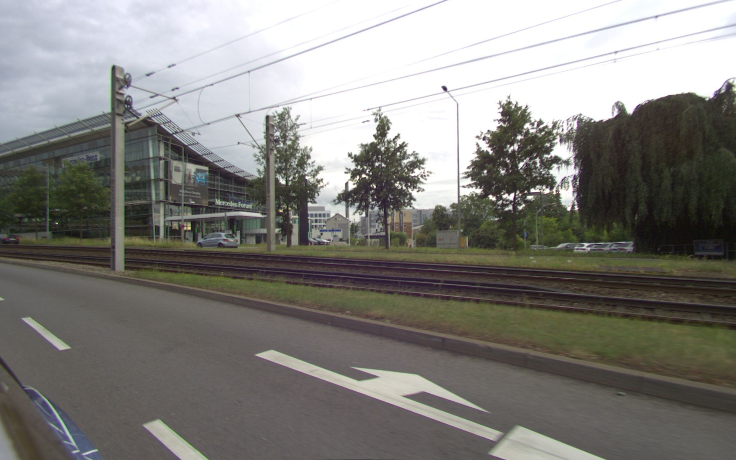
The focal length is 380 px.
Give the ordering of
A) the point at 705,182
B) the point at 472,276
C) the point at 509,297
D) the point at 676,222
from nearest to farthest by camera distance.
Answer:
the point at 509,297 < the point at 472,276 < the point at 705,182 < the point at 676,222

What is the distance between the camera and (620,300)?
25.8ft

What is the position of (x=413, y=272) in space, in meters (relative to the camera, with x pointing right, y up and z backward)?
(1.69, -1.40, -12.63)

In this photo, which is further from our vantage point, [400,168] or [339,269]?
[400,168]

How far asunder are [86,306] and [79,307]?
20 cm

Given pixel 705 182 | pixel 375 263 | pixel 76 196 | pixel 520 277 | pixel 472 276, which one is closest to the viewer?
pixel 520 277

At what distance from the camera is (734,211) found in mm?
20603

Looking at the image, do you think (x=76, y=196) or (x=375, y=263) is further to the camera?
(x=76, y=196)

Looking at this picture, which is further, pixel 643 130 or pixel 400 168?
pixel 400 168

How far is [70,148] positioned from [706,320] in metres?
96.6

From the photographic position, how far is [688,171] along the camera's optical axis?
2093 cm

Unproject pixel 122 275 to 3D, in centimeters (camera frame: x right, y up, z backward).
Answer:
(-797, -150, -1268)

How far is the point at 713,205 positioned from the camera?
20.1 metres

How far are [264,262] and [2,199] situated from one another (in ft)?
242

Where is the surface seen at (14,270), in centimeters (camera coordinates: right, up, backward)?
(-1526, -177, -1679)

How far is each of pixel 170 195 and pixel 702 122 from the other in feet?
231

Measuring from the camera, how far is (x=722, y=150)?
21.4 metres

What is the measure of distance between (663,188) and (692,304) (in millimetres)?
18140

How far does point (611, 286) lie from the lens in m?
9.39

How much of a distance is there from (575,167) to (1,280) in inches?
1230

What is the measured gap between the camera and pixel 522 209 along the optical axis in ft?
90.1

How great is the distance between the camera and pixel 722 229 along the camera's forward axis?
23.8 meters

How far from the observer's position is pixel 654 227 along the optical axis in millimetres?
27881
